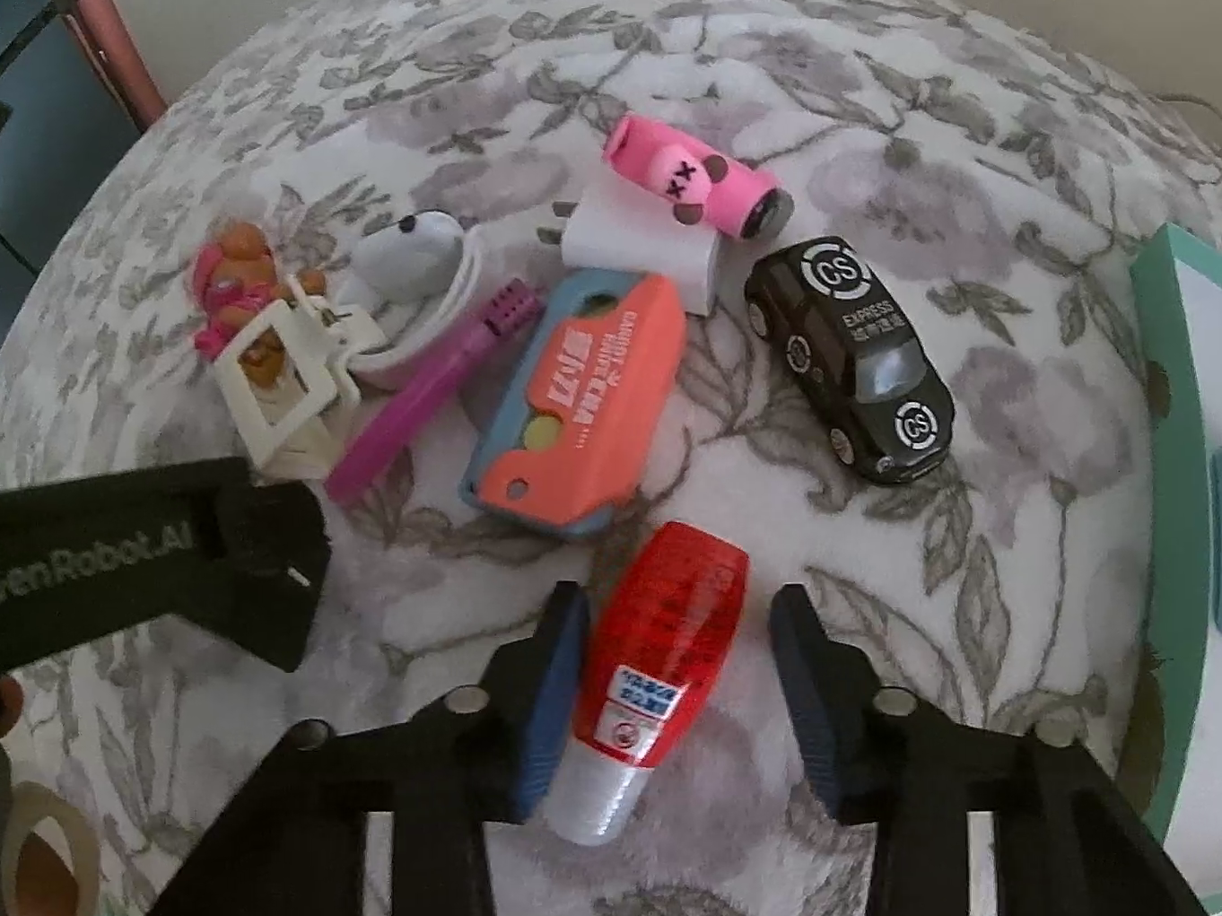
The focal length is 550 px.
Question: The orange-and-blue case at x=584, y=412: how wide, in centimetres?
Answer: 3.7 centimetres.

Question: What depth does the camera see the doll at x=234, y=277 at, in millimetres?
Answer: 146 millimetres.

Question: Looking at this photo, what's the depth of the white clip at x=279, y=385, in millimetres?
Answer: 149 millimetres.

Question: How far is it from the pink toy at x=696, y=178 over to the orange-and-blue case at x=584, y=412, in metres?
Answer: 0.061 metres.

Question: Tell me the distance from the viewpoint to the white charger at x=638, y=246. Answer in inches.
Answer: 5.4 inches.

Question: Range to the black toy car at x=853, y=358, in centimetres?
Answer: 12.2 centimetres.

